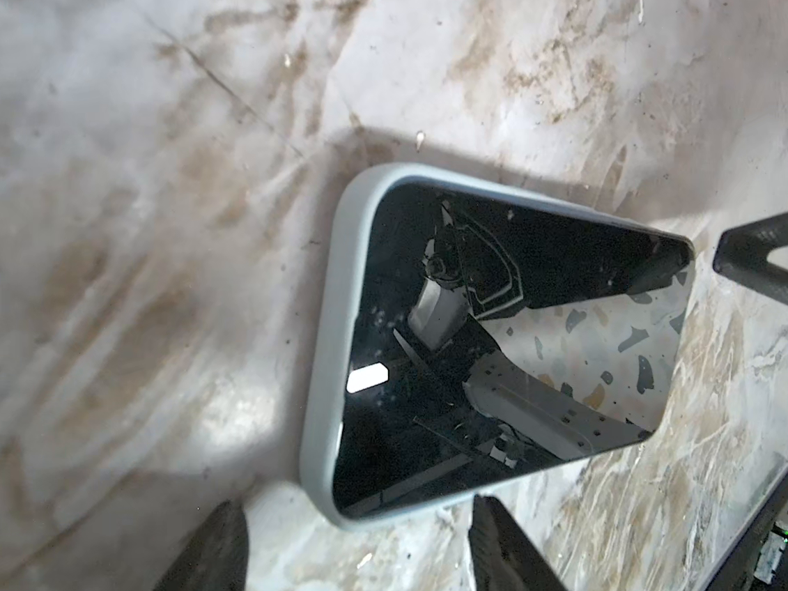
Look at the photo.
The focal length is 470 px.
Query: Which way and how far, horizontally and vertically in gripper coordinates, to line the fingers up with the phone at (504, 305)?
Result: right: 1.5 inches, up: 1.0 inches
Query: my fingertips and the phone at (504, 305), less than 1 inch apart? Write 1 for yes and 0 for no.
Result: 0
